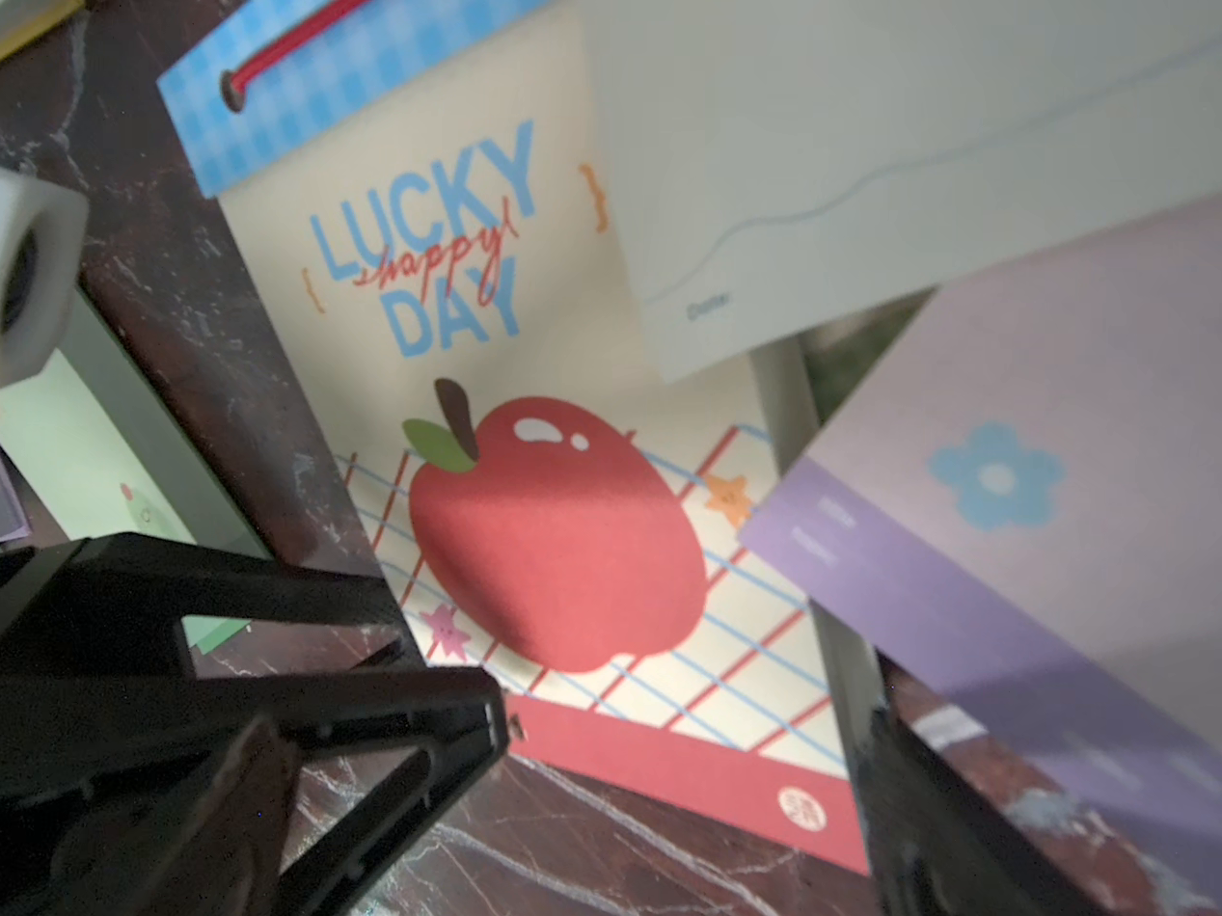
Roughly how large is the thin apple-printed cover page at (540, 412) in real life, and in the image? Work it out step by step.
Real span: about 12.7 cm
Opposite edges: (387, 95), (738, 824)
Span in pixels = sqrt((738 - 387)^2 + (824 - 95)^2) = 809 px
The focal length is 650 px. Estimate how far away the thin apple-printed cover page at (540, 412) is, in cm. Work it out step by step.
Distance from the camera = focal length * real span / span in pixels = 650 * 12.7 / 809 = 10.2 cm
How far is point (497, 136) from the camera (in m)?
0.086
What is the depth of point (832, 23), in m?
0.065
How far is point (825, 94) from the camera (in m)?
0.067
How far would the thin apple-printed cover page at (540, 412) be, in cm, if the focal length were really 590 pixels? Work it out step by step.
Distance from the camera = focal length * real span / span in pixels = 590 * 12.7 / 809 = 9.3 cm
